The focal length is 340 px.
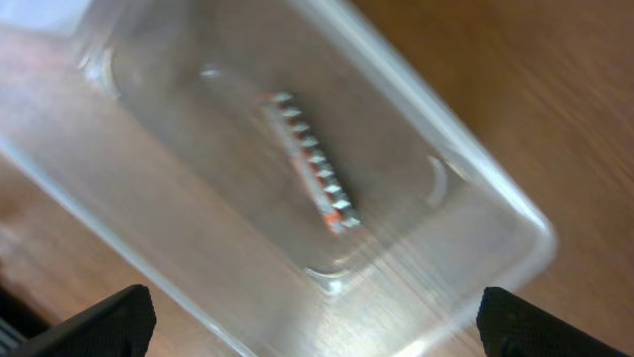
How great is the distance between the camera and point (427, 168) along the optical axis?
268 mm

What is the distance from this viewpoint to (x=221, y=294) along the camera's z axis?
328 millimetres

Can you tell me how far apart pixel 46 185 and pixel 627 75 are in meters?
0.49

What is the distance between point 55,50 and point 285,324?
1.039 ft

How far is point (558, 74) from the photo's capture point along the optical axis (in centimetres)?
23.9

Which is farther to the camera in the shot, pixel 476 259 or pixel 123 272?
pixel 123 272

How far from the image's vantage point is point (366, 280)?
11.92 inches

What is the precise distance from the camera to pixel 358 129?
0.875ft

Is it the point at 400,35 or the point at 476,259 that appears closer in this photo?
the point at 400,35

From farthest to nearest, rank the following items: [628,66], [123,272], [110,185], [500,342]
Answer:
[123,272] → [110,185] → [628,66] → [500,342]

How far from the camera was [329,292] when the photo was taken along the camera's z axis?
12.26 inches

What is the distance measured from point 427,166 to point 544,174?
8.7 centimetres

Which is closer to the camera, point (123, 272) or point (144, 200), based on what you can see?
point (144, 200)

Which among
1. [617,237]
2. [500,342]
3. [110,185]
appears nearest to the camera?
[500,342]

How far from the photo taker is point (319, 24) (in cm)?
24.9

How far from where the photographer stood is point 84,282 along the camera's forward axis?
347mm

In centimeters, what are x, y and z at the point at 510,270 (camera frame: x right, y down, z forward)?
(16.1, 7.7, 28.3)

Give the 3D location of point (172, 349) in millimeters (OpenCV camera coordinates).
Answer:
(-154, 182, 357)

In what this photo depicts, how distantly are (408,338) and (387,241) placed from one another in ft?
0.33

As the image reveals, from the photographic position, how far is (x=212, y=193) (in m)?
0.30

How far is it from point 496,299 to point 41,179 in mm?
388

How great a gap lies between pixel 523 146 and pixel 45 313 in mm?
498

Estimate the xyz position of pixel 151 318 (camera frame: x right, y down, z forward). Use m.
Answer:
(-0.047, 0.040, 0.096)
